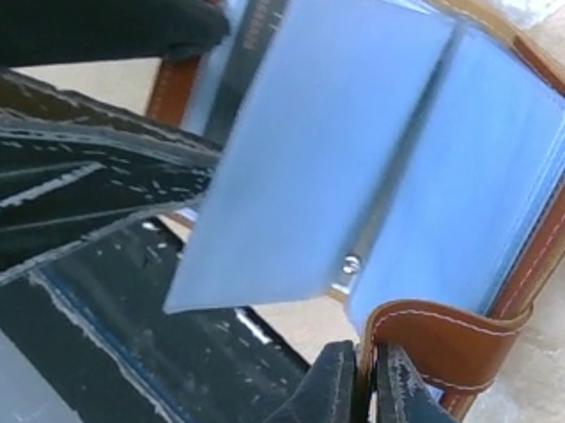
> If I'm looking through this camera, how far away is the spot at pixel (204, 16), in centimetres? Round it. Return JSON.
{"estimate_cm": 20}
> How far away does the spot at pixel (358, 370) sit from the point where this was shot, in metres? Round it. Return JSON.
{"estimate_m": 0.12}
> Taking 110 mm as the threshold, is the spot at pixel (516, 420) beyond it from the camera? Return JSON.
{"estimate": true}
